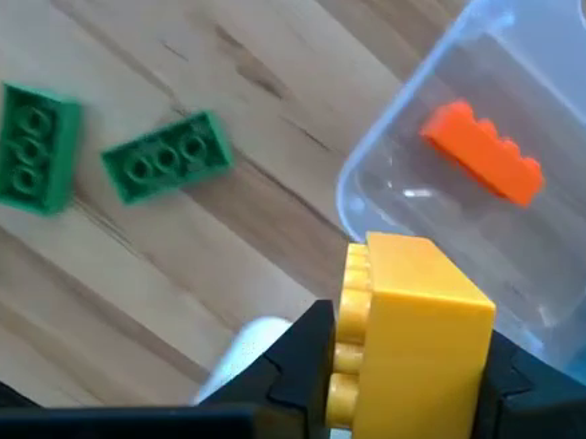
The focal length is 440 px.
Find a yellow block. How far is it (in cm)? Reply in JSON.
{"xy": [415, 309], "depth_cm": 7.1}
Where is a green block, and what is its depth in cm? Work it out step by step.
Pixel: (40, 115)
Edge pixels: (28, 210), (44, 92)
Apparent size = √((44 − 28)² + (210 − 92)²) = 119 px
Physical size ≈ 6.4 cm
Distance from the camera = focal length × physical size / apparent size = 440 × 6.4 / 119 = 23.7 cm
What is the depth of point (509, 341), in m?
0.08
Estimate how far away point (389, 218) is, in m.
0.27
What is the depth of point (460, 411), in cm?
7.1
